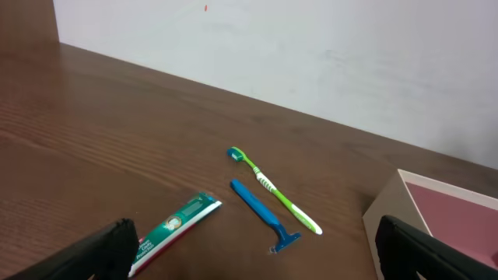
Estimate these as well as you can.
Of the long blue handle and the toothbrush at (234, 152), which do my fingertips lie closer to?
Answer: the long blue handle
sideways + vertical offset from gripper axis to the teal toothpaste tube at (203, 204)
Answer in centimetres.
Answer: 5.6 cm to the left, 12.6 cm down
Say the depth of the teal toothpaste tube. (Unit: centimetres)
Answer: approximately 29.6 cm
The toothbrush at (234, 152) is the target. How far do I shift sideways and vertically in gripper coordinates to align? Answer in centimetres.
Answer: 2.6 cm to the left, 12.0 cm down
